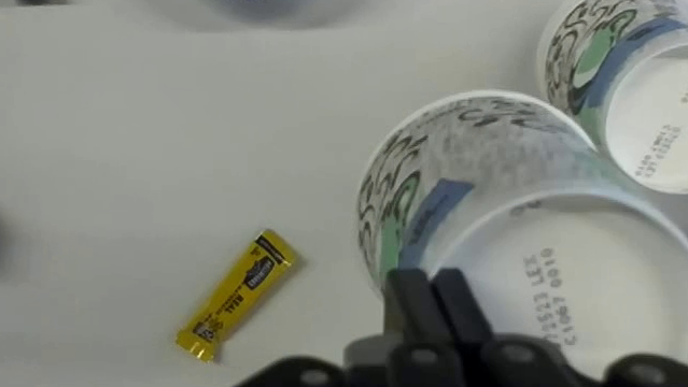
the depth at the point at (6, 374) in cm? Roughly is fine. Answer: Along the camera's viewing axis, the point at (6, 374) is 57 centimeters out.
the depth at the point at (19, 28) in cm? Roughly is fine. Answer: Along the camera's viewing axis, the point at (19, 28) is 48 centimeters out.
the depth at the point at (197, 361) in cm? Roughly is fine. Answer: Along the camera's viewing axis, the point at (197, 361) is 54 centimeters out.
